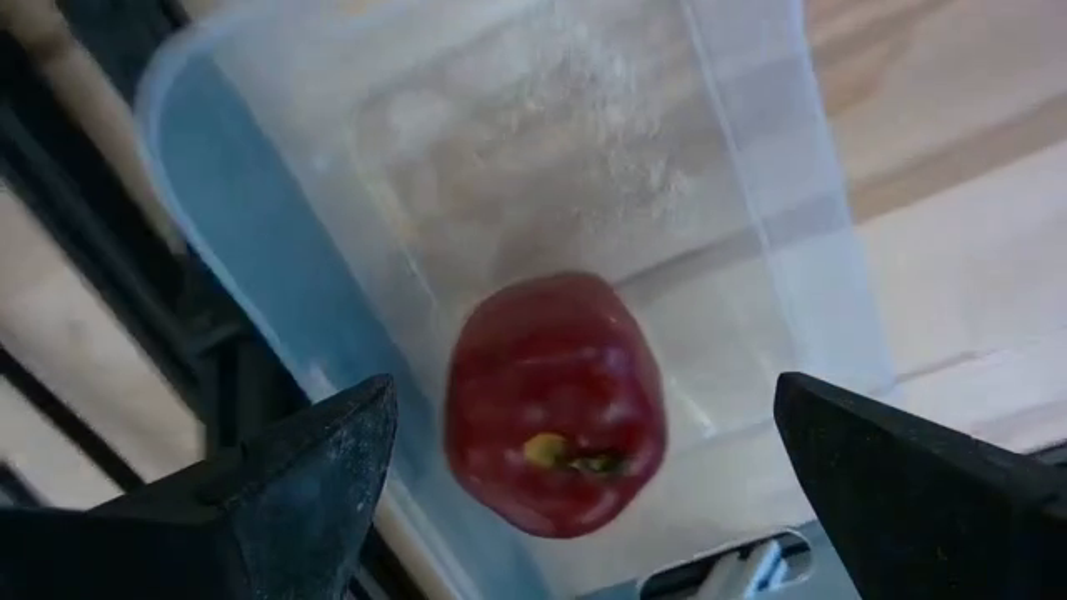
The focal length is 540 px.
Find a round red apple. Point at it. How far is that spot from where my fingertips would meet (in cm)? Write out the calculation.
Where the fingertips would meet: pixel (588, 399), depth ≈ 11.0 cm
Round red apple: pixel (554, 405), depth ≈ 13.5 cm
Forward = object depth - fingertip depth = 13.5 - 11.0 = 2.5 cm
Right of the fingertips ≈ -0.6 cm
Down from the fingertips ≈ 0.6 cm
Distance = √(forward² + right² + down²) = √(2.5² + (-0.6)² + 0.6²) = 2.6 cm
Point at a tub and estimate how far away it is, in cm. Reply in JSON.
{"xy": [499, 199], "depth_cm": 19.8}
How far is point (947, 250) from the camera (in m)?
0.204
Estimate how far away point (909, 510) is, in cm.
7.3
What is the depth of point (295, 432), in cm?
7.8
